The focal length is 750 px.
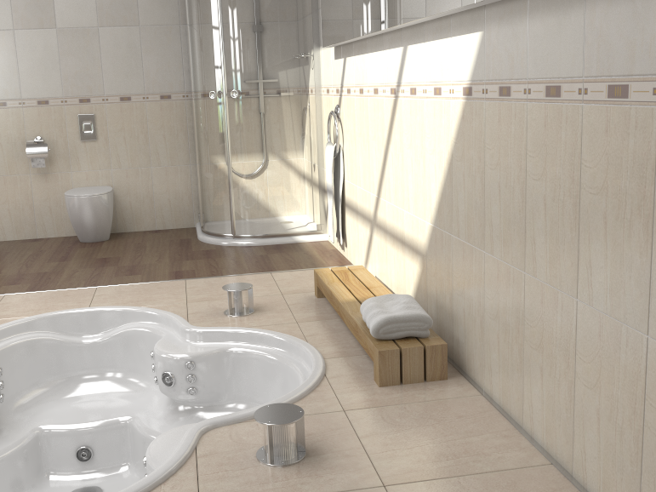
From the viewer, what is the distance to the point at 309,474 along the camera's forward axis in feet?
7.03

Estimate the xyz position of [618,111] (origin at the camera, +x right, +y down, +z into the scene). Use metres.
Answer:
(0.66, -0.31, 1.73)

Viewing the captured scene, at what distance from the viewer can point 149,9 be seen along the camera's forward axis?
18.5 ft

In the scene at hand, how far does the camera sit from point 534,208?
7.15ft

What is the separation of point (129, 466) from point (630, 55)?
9.22 ft

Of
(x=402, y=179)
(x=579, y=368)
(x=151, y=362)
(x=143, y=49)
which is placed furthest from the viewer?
(x=143, y=49)

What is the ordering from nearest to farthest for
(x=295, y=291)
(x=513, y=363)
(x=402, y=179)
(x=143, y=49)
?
(x=513, y=363)
(x=402, y=179)
(x=295, y=291)
(x=143, y=49)

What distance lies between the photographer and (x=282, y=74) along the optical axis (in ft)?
16.6

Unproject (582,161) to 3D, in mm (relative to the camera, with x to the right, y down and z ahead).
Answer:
(637, -212, 1905)

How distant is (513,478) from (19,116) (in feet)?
15.7

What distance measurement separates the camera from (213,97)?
5.08 meters

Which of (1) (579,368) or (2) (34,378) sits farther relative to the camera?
(2) (34,378)

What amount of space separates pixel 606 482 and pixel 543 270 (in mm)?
581

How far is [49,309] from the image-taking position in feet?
12.7

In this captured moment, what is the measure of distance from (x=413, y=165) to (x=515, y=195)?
1.01 m

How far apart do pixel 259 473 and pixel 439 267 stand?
4.01ft

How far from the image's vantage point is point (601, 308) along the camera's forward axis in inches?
73.7

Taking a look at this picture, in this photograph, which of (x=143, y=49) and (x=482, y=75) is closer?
(x=482, y=75)

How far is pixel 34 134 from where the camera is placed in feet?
18.5

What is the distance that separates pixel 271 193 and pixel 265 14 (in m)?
1.19

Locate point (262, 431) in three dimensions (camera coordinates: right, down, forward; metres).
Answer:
(-0.21, 0.59, 2.42)

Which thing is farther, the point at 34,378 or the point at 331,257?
the point at 331,257

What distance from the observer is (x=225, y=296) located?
3.99m
